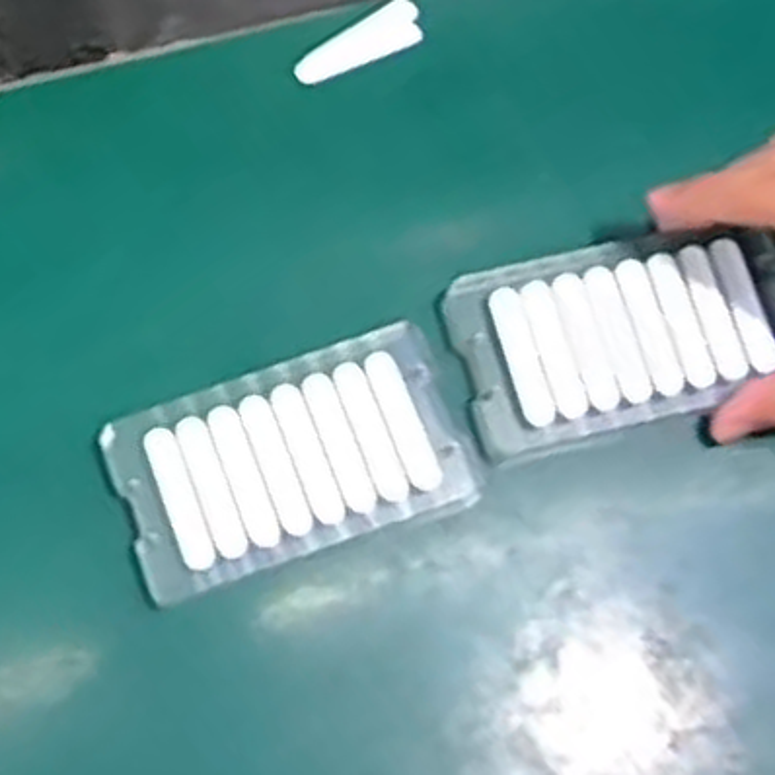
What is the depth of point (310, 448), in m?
0.463
